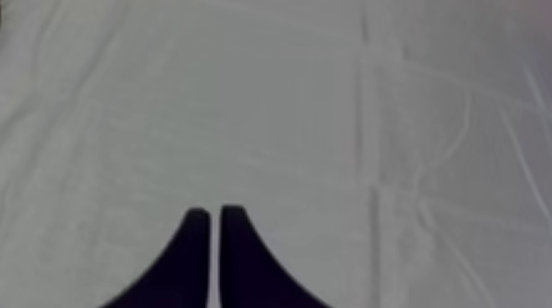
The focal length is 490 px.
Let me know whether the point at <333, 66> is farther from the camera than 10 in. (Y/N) Y
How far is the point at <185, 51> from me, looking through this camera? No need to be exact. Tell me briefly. Roughly 16 in.
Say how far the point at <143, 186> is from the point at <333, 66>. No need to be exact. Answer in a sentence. That's roughly 9 in.
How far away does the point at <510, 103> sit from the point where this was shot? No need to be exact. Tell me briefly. Depth: 19 in.
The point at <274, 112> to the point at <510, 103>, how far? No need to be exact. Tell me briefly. Around 11 in, point to point.
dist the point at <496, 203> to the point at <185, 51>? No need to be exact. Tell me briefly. Just about 12 in.
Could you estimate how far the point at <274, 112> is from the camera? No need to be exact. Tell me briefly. Approximately 15 in.
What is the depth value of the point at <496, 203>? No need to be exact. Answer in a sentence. Its depth is about 15 in.
